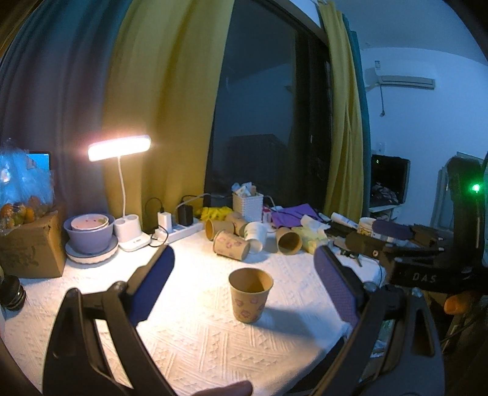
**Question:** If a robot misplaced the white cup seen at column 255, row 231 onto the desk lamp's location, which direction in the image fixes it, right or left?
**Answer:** right

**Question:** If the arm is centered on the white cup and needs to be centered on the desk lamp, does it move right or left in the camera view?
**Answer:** left

